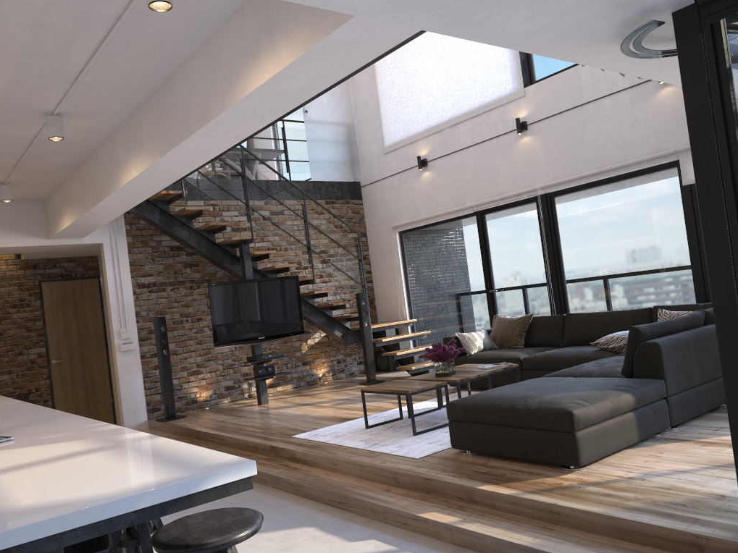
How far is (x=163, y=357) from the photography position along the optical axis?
7.47 metres

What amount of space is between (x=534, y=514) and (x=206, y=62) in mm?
3032

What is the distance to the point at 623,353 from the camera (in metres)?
5.46

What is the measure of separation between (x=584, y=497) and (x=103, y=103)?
12.9 ft

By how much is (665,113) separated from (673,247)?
4.27 feet

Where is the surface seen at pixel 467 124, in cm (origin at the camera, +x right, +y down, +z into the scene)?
(125, -194, 820)

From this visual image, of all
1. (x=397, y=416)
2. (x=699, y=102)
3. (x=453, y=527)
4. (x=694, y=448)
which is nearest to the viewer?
(x=699, y=102)

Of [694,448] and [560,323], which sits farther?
[560,323]

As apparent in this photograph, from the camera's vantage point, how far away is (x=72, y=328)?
29.2 ft

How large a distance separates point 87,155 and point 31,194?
1.63 meters

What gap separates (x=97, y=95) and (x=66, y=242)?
11.6 ft

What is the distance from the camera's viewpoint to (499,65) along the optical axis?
25.3ft

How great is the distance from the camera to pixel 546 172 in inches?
288

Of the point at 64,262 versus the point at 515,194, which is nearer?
the point at 515,194

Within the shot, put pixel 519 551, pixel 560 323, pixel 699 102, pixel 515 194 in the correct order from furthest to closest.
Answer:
pixel 515 194 > pixel 560 323 > pixel 519 551 > pixel 699 102

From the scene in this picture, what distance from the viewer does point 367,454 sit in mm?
4515

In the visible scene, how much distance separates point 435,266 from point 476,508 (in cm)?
571

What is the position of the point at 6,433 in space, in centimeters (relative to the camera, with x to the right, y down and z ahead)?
(-155, 67, 273)

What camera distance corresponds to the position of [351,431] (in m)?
5.38

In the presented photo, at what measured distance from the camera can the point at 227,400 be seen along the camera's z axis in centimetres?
832

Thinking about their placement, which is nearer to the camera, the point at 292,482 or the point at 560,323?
the point at 292,482

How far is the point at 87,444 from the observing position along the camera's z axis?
2.20m

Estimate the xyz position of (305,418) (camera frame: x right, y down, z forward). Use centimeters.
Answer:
(-63, 141, 639)
